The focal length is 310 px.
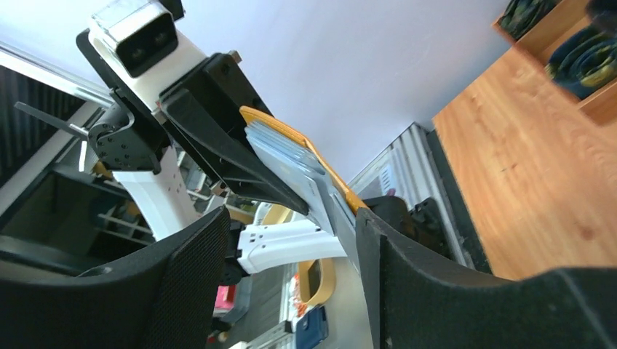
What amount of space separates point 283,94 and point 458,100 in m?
0.350

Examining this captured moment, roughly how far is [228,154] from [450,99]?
1.911 ft

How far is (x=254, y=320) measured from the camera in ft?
10.144

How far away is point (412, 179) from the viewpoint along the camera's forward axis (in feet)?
2.072

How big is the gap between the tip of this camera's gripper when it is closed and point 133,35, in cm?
14.1

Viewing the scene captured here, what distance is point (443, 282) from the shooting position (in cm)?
6.1

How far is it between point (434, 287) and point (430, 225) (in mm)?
489

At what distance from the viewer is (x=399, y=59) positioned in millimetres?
602

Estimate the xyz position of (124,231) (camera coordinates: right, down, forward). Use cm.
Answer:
(-257.7, 83.7, 441.1)

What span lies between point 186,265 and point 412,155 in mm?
628

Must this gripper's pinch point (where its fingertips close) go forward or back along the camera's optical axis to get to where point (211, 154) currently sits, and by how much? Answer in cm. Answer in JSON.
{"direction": "forward", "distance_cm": 9.2}

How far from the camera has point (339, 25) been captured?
1.837ft

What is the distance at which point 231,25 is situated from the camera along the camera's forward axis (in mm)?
562

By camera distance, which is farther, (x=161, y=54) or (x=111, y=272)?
(x=161, y=54)

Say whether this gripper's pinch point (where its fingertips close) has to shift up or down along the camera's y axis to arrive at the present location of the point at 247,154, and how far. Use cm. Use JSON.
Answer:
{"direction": "up", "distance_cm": 3.2}

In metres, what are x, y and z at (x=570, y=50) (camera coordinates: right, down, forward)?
(0.330, -0.152, 0.387)

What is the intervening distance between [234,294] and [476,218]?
3.428 metres

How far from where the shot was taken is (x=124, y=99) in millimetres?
294

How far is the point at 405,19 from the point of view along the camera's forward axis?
54.8 cm

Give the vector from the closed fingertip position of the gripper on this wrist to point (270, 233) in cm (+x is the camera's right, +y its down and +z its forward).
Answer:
(-4.8, 7.4, 32.9)

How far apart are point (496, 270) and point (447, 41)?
404mm

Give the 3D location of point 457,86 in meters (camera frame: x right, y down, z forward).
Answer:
(0.308, -0.174, 0.632)

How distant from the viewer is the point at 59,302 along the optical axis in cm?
4.7

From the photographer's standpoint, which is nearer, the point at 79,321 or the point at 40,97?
the point at 79,321

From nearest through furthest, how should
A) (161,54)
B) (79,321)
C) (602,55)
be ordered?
(79,321) < (161,54) < (602,55)

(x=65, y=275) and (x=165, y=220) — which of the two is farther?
(x=65, y=275)

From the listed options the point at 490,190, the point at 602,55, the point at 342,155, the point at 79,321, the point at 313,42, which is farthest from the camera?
the point at 342,155
